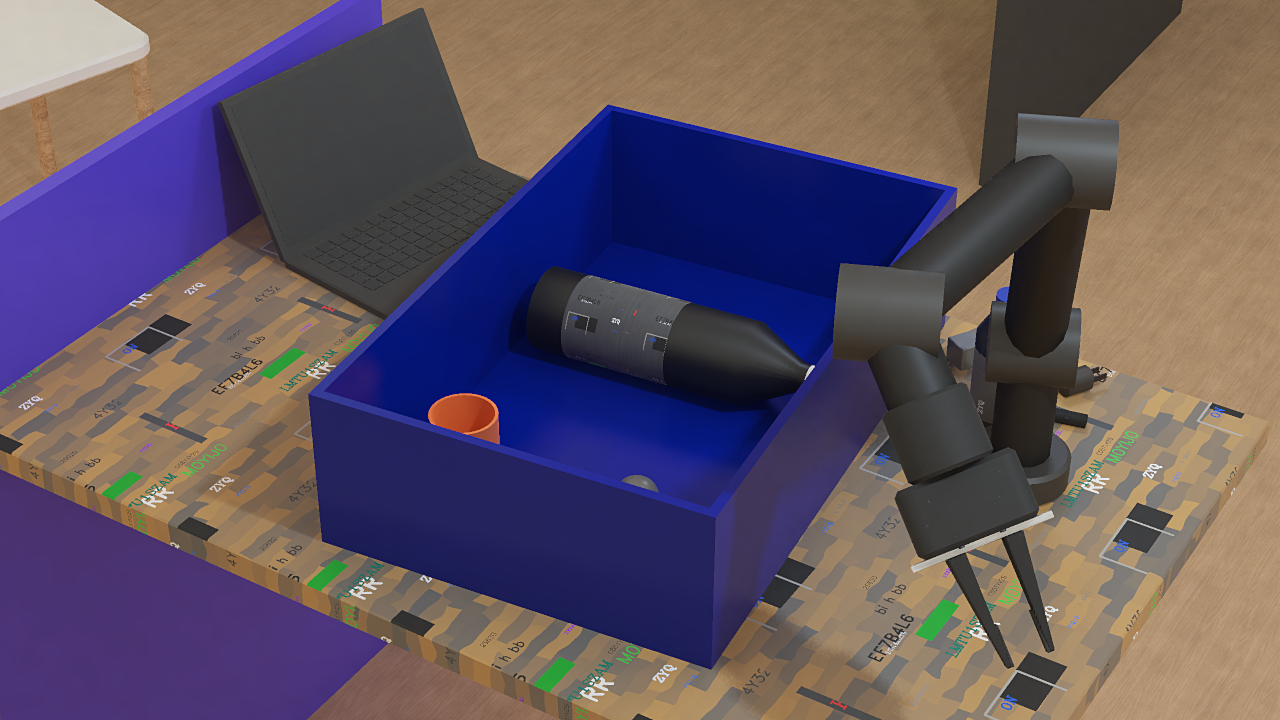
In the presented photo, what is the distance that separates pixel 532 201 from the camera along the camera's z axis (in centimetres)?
239.7

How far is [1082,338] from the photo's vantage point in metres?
3.85

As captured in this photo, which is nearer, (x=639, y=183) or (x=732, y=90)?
(x=639, y=183)

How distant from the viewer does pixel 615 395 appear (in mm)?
2376

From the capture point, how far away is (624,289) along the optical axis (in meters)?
2.38

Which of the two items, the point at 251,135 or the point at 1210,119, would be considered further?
the point at 1210,119

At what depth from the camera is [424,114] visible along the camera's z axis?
2.70 metres

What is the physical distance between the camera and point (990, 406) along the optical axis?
230.9 centimetres

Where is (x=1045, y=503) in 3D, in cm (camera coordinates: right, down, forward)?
(38.7, 13.7, 223.2)

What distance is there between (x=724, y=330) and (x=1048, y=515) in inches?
23.00

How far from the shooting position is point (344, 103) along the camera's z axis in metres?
2.62

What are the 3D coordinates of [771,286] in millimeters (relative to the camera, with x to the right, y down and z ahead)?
(143, -80, 2544)

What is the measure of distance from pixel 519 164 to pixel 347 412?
2.27m

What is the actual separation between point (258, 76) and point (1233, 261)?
2065mm

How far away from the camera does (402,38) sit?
2682 mm

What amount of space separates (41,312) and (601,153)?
24.10 inches

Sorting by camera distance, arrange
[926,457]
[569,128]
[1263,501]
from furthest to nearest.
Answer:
[569,128], [1263,501], [926,457]
